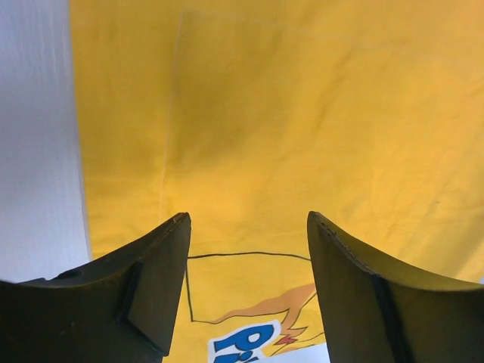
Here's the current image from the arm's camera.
the yellow cloth at pixel x=244, y=115 lateral position vs fingertips	Left 0.2 centimeters
axial distance tip to the yellow cloth at pixel x=244, y=115	5.7 centimeters
